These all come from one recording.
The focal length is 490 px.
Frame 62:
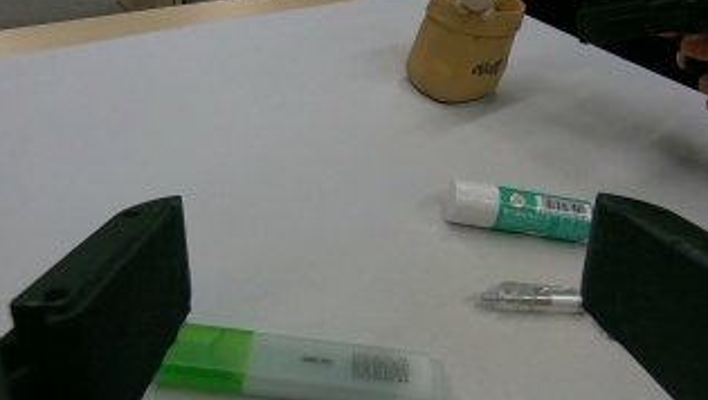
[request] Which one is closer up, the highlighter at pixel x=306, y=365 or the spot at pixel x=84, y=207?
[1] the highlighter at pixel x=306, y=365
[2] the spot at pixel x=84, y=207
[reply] 1
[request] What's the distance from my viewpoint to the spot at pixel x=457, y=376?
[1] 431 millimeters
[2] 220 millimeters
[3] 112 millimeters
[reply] 2
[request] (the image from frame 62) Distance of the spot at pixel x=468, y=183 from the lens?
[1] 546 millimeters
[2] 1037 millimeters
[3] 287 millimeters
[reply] 3
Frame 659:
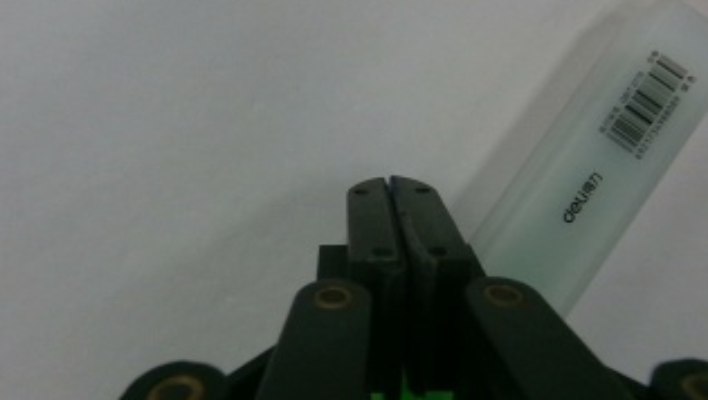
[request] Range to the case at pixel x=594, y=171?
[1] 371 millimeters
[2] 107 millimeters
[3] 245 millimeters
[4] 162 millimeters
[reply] 2
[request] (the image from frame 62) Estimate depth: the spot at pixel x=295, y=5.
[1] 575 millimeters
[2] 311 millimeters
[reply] 1
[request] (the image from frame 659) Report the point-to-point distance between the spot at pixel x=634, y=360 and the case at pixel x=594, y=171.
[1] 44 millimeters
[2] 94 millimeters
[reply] 1
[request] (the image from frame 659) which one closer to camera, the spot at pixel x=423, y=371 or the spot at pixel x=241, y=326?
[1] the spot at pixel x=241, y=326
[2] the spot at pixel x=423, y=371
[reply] 2
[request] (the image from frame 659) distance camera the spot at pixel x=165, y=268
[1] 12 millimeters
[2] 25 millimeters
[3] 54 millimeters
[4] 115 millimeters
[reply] 4
